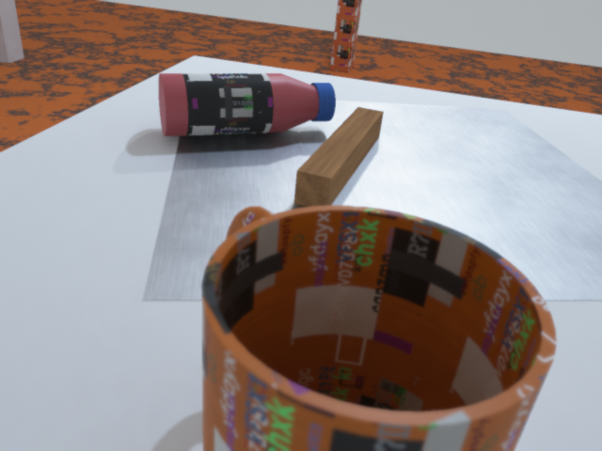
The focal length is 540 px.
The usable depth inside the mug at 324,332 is 8cm.
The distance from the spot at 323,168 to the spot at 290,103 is 10cm.
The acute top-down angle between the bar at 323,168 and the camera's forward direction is 17°.
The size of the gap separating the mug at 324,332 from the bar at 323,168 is 13cm.
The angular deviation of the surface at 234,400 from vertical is 0°.
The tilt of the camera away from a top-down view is 60°.
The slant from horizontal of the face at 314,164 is 0°.
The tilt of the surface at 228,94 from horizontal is 54°.
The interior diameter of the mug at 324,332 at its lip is 7cm.
